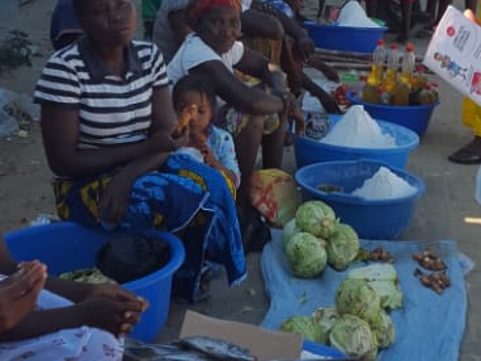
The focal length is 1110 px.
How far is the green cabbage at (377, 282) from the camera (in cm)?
450.8
